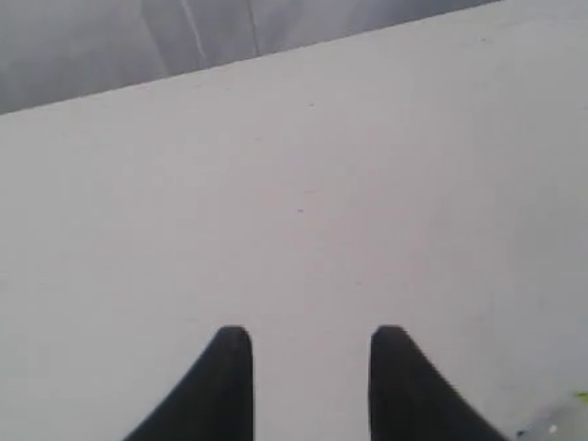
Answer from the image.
Along the camera's viewing axis, the spot at [205, 363] is 101 mm out.
The depth at the spot at [143, 114] is 483 mm.
The vector from the spot at [143, 114] to the spot at [403, 355] has a length of 414 mm.
The spot at [474, 314] lies at roughly 347 mm from the camera.
The z-distance from the camera to the spot at [329, 427] is 323 mm.
The spot at [170, 73] is at a depth of 579 mm.
The depth of the spot at [403, 355] is 102 mm.
The distance from the camera to the spot at [27, 4] is 516 mm.
